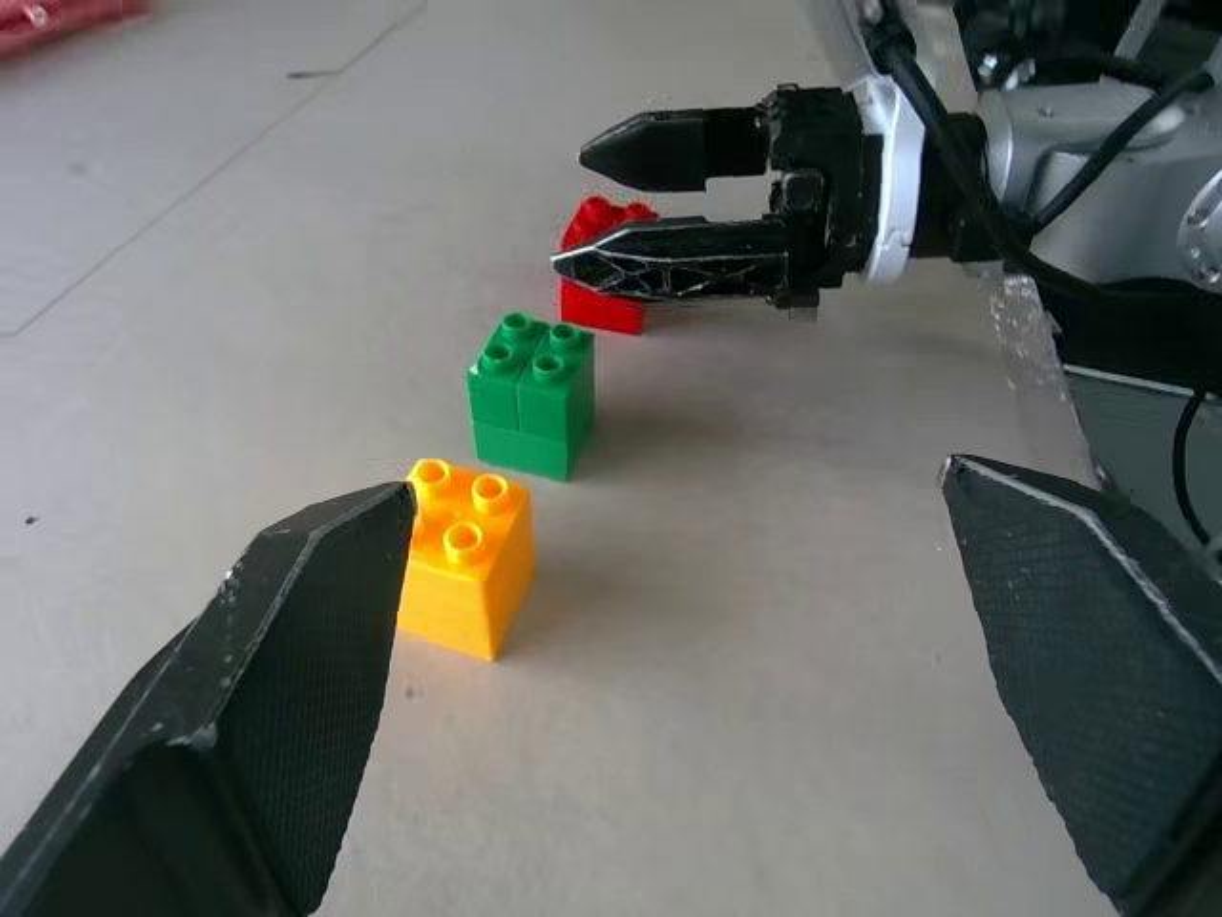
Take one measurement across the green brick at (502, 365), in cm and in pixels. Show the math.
True size ≈ 3.5 cm
Edges: (486, 422), (518, 314)
Size in pixels = √((518 − 486)² + (422 − 314)²) = 113 px
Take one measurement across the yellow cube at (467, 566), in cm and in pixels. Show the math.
True size ≈ 4.6 cm
Edges: (461, 652), (475, 473)
Size in pixels = √((475 − 461)² + (652 − 473)²) = 180 px
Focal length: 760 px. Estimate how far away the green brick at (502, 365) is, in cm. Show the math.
Distance from the camera = focal length × true size / size in pixels = 760 × 3.5 / 113 = 23.5 cm
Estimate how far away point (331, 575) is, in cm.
7.5
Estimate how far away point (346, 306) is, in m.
0.29
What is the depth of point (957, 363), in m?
0.28
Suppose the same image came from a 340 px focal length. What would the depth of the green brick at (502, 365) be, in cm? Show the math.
Distance from the camera = focal length × true size / size in pixels = 340 × 3.5 / 113 = 10.5 cm
